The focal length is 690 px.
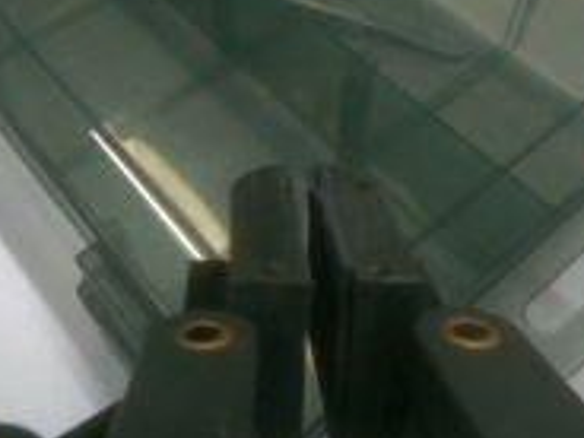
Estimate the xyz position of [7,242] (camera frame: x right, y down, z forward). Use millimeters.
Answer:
(-73, 6, 172)

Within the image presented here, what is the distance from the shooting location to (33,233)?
17.4 cm

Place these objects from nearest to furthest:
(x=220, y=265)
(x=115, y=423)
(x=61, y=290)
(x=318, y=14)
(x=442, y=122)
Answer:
1. (x=115, y=423)
2. (x=220, y=265)
3. (x=61, y=290)
4. (x=442, y=122)
5. (x=318, y=14)

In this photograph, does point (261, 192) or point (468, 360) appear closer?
point (468, 360)

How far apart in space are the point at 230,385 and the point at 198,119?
0.138 meters

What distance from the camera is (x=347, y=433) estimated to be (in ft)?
0.257

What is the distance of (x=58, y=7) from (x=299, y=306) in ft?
0.572

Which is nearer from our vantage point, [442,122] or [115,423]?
[115,423]

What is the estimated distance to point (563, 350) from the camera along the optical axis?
123mm

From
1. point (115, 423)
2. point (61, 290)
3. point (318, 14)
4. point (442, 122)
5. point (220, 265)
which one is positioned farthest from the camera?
point (318, 14)

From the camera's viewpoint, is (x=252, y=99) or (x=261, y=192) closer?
(x=261, y=192)

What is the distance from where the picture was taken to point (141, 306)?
4.68 inches

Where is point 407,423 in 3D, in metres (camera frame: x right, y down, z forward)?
(0.012, 0.021, 0.074)

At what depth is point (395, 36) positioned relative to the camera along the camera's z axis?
0.207 meters

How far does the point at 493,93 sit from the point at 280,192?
11.9 centimetres

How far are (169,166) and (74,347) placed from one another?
5.3 cm

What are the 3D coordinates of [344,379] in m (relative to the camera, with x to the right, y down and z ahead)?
(0.005, 0.017, 0.077)

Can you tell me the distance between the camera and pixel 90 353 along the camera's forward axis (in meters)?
0.159

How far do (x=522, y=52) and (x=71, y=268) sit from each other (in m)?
0.139

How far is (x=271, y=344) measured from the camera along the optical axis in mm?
76

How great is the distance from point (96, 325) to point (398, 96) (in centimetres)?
10.0

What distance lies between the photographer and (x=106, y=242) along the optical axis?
0.134m

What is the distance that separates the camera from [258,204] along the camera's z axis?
0.303 feet
